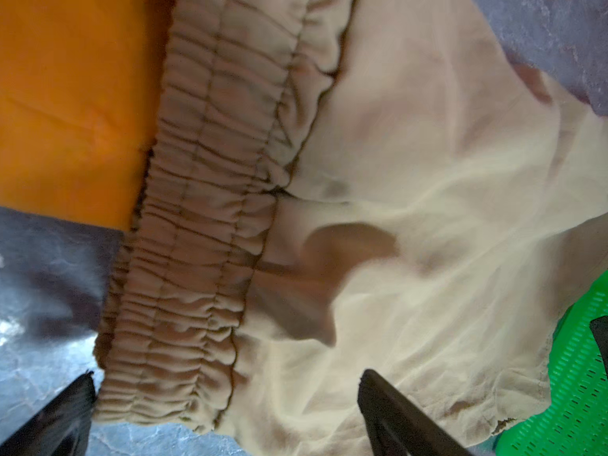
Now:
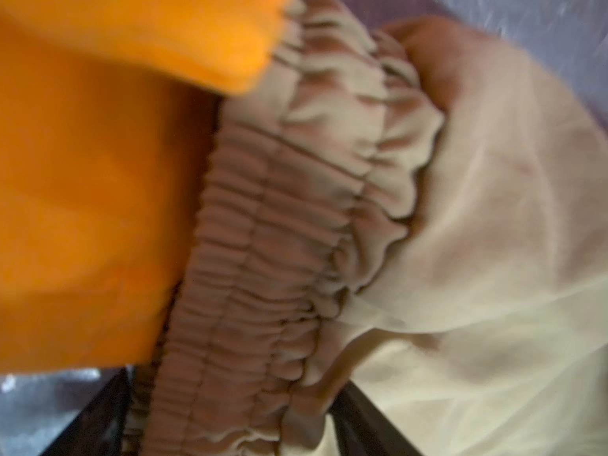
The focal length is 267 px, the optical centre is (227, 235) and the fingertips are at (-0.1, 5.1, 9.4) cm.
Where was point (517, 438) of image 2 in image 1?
[451, 350]
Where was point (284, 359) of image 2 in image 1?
[246, 232]
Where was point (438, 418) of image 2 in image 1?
[383, 318]
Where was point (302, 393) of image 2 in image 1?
[264, 269]
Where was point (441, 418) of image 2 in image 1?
[386, 319]
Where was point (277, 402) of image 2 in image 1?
[241, 274]
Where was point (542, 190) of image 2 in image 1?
[448, 76]
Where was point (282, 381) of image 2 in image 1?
[246, 255]
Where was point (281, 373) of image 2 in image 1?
[244, 245]
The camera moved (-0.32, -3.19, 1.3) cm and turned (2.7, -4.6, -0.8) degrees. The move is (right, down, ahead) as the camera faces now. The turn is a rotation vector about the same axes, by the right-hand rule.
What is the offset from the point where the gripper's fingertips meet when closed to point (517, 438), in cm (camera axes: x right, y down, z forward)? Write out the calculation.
In image 1: (451, 350)
Lens distortion: small
Without the rotation = (451, 350) rotated by (-2.7, 4.6, 0.8) degrees = (494, 378)
Shift in y = 378 − 438 = -60 px
Pixels from centre = 378 − 235 = 143 px
Depth = (focal length × move down − pixels from centre × move ahead) ÷ shift = (267 × (-3.19) − 143 × 1.3) ÷ (-60) = (-851.73 − 185.9) ÷ (-60) = -1037.63 ÷ (-60) = 17.3 cm
Right of the camera ≈ 18.9 cm
Down from the camera ≈ 12.4 cm
Offset = (right, down, depth) − fingertips = (18.9, 12.4, 17.3) − (-0.1, 5.1, 9.4) = (19.0, 7.3, 7.9) cm
Would closing now pinch that exact spot? no
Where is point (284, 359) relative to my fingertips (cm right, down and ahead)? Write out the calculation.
In image 1: (246, 232)
Lens distortion: small
Without the rotation = (246, 232) rotated by (-2.7, 4.6, 0.8) degrees = (268, 245)
Shift in y = 245 − 359 = -114 px
Pixels from centre = 245 − 235 = 10 px
Depth = (focal length × move down − pixels from centre × move ahead) ÷ shift = (267 × (-3.19) − 10 × 1.3) ÷ (-114) = (-851.73 − 13) ÷ (-114) = -864.73 ÷ (-114) = 7.6 cm
Right of the camera ≈ 1.6 cm
Down from the camera ≈ 3.3 cm
Offset = (right, down, depth) − fingertips = (1.6, 3.3, 7.6) − (-0.1, 5.1, 9.4) = (1.7, -1.8, -1.8) cm
Would closing now pinch that exact spot? no
